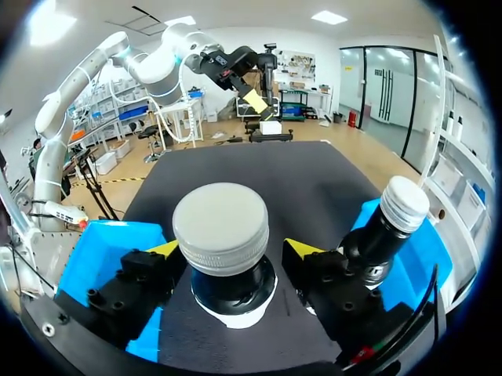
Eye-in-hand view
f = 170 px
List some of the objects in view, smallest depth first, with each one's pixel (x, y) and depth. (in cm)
1. white box: [107, 161]; 193.5 cm
2. black stool: [149, 132]; 202.7 cm
3. white box: [120, 152]; 227.2 cm
4. white box: [271, 127]; 229.0 cm
5. blue plastic bin: [142, 110]; 306.7 cm
6. red fire extinguisher: [352, 117]; 315.3 cm
7. white box: [212, 117]; 356.1 cm

